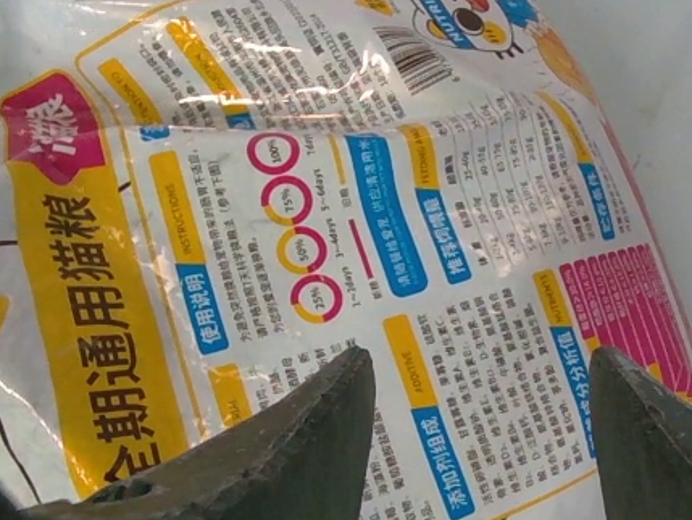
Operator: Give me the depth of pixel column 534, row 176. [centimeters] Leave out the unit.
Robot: 27.5
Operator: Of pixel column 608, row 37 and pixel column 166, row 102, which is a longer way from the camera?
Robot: pixel column 608, row 37
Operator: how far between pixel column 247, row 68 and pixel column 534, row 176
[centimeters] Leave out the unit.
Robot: 12.0
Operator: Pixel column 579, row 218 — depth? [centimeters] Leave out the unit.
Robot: 27.1
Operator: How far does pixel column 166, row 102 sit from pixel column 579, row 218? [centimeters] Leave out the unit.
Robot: 17.1
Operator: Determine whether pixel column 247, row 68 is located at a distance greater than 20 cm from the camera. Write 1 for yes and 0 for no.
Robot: 1
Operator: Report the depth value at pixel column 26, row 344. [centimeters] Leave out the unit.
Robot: 21.1
